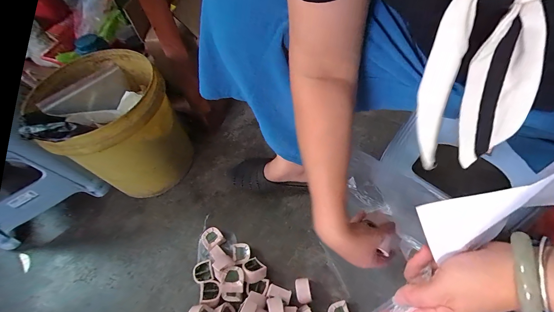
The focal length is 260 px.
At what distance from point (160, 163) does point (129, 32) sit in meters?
0.61

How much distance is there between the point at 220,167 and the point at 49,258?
47.6 centimetres

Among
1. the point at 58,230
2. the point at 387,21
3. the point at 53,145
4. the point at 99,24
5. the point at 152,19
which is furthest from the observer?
the point at 99,24

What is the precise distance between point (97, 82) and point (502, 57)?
0.72 m

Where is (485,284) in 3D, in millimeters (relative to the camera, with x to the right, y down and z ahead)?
(176, 109, 221)

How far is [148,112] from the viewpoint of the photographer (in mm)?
547

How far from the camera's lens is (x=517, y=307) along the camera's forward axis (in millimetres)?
218

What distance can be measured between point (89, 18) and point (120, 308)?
3.017ft

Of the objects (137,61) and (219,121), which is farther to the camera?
(219,121)

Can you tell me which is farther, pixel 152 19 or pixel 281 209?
pixel 281 209

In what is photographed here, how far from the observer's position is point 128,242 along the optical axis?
2.182ft

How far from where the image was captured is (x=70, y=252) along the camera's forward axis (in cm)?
66.1

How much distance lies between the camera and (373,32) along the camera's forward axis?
0.34 metres

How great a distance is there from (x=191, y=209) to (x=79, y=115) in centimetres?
32.4

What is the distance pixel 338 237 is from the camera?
366mm

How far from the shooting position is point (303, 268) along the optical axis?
59.0 cm

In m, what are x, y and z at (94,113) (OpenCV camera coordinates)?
(-0.390, -0.090, 0.560)

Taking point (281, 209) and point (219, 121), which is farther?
point (219, 121)

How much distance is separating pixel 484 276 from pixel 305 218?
45.8 cm

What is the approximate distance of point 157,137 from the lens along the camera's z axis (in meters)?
0.61

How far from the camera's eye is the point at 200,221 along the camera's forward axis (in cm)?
67.3

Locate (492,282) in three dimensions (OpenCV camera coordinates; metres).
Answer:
(0.180, 0.106, 0.219)

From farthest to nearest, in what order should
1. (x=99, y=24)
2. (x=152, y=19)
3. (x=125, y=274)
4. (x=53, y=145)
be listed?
(x=99, y=24)
(x=125, y=274)
(x=152, y=19)
(x=53, y=145)
